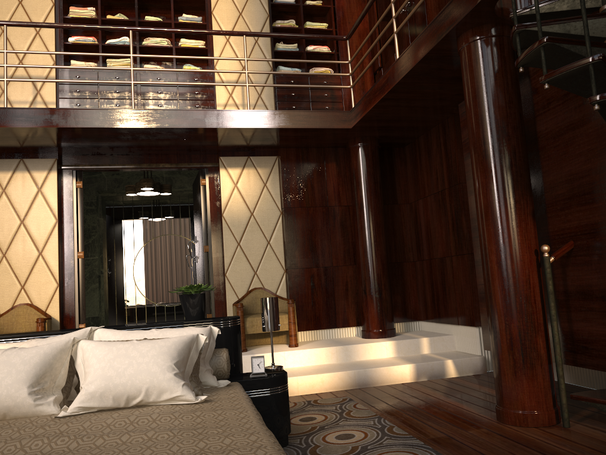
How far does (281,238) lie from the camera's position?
526cm

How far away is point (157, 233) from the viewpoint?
22.5 feet

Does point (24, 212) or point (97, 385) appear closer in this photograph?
point (97, 385)

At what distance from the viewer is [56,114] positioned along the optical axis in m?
4.22

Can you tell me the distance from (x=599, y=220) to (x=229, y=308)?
3.38 metres

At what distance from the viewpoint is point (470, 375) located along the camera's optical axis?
424 centimetres

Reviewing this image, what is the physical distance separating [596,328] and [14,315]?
4.39 meters

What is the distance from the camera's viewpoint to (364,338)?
496 cm

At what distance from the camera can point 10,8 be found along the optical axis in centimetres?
496

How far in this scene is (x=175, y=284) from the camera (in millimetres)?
6837

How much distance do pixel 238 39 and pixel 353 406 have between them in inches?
150

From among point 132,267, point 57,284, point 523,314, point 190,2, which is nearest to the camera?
point 523,314

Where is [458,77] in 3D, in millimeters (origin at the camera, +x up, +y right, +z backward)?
(1066, 1112, -3742)

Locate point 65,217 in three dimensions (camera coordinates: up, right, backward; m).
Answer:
(0.09, -2.24, -4.96)

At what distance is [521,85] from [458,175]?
4.62ft

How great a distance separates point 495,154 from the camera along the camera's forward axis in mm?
2902

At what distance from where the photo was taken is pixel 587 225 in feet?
8.88

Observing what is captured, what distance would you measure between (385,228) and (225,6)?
9.28 ft

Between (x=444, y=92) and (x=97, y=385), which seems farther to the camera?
(x=444, y=92)

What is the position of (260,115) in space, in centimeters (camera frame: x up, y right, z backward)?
(98, -38, -460)

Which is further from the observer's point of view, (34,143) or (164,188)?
(164,188)

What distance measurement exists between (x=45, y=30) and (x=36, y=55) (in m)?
0.27

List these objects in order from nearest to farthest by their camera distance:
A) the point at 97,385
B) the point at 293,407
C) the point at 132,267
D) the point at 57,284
the point at 97,385, the point at 293,407, the point at 57,284, the point at 132,267
